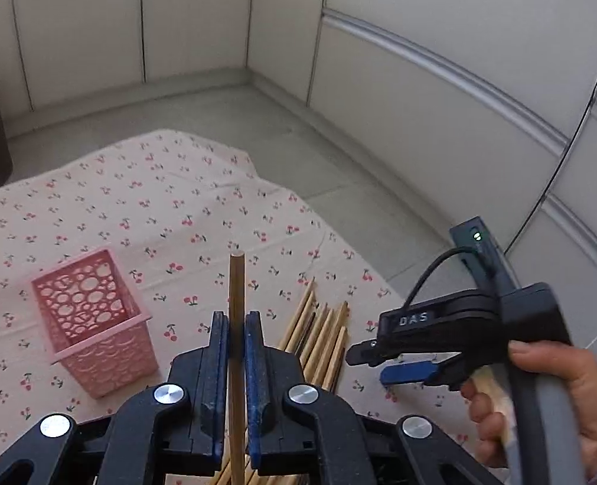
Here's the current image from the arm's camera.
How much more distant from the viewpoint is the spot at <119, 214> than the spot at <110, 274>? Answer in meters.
Approximately 0.135 m
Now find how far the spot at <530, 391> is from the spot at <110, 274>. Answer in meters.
Approximately 0.311 m
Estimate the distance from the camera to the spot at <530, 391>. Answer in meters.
Approximately 0.169 m
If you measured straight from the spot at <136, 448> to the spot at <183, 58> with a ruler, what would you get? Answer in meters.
Approximately 1.306 m
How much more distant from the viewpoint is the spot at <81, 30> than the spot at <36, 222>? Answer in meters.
Approximately 0.448 m
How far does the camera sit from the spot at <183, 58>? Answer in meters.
Approximately 1.111 m
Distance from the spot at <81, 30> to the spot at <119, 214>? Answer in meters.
Approximately 0.843 m
